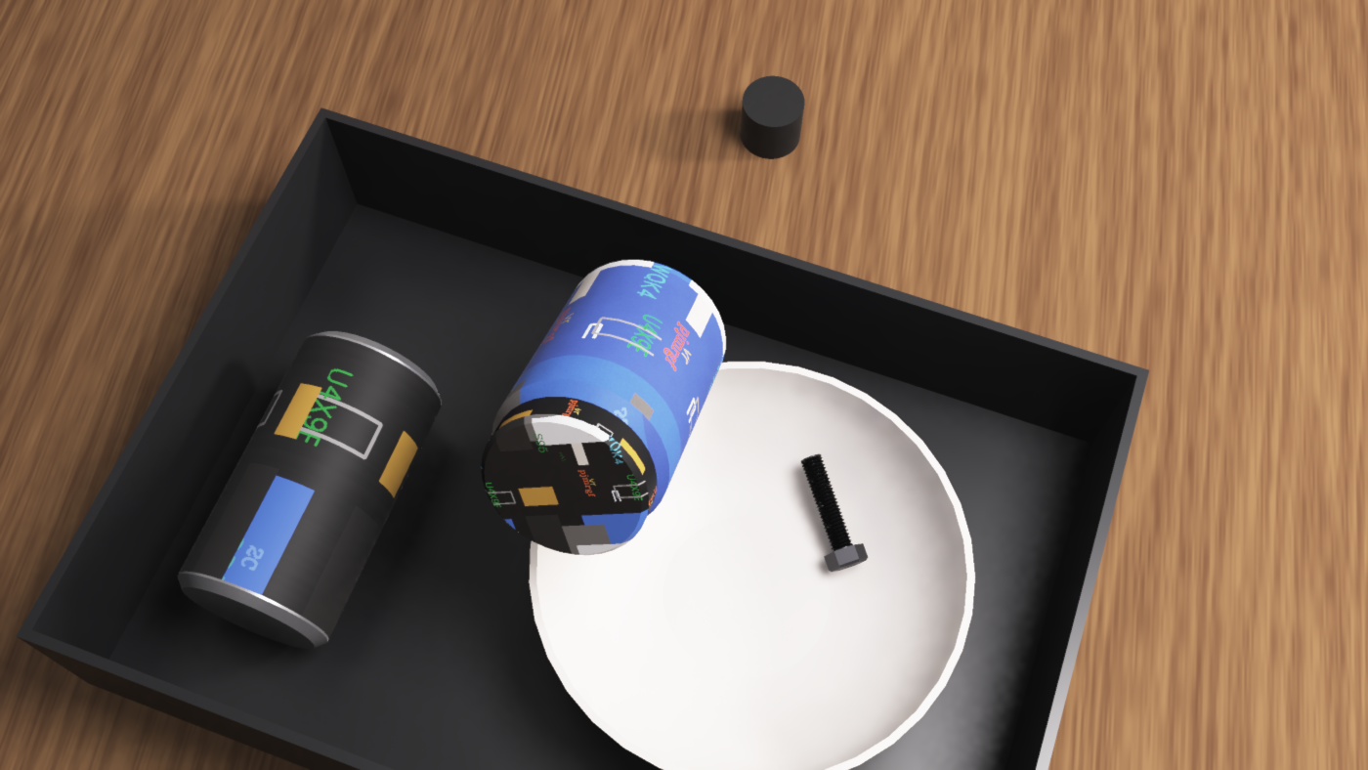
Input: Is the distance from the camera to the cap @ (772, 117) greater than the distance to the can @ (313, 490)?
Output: yes
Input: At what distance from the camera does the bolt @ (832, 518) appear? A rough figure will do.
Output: about 62 centimetres
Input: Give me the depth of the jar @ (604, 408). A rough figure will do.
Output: about 50 centimetres
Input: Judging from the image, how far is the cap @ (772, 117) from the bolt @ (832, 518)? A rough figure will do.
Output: about 21 centimetres
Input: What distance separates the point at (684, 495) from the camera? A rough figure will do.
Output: about 64 centimetres
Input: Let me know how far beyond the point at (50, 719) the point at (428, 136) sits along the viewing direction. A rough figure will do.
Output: about 13 centimetres
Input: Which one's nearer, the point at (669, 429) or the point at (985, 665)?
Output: the point at (669, 429)
